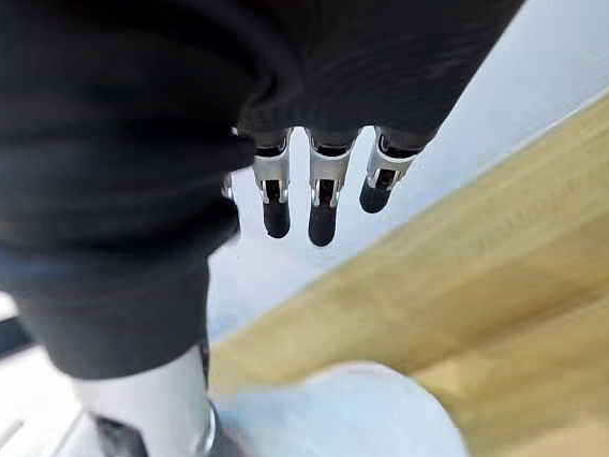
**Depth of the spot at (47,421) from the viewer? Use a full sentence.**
Seen from the camera, the spot at (47,421) lies at a depth of 15.3 cm.

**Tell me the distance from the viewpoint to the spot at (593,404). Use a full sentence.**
Relative to the camera, the spot at (593,404) sits at a depth of 11.3 cm.

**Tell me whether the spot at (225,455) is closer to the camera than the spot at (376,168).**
Yes

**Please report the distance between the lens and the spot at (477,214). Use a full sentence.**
The spot at (477,214) appears at a camera distance of 13.4 cm.

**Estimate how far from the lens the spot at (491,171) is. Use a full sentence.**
The range from the camera to the spot at (491,171) is 13.2 cm.

